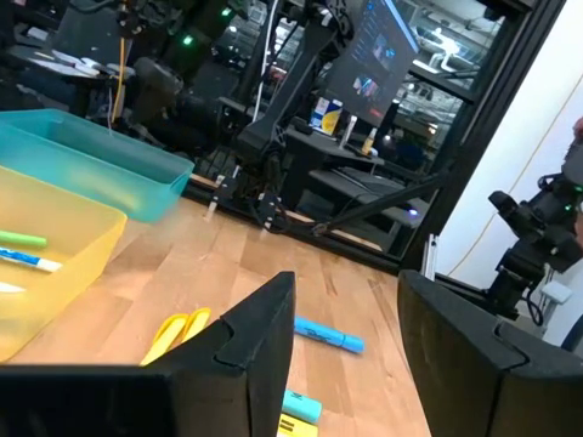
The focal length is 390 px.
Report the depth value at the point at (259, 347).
6.5 centimeters
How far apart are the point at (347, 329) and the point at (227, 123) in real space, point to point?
104.7 centimeters
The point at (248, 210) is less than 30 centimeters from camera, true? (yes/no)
No
